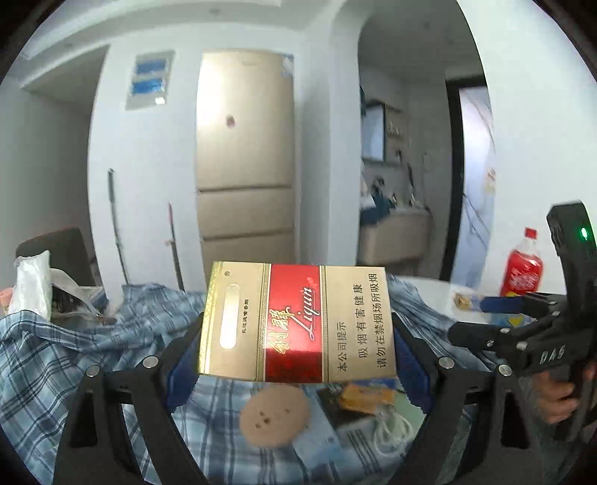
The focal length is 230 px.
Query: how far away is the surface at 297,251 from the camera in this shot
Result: 1.93 meters
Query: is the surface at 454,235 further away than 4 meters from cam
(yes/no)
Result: no
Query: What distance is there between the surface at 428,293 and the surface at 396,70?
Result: 2.40 meters
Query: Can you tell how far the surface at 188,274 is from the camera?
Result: 1.58 meters
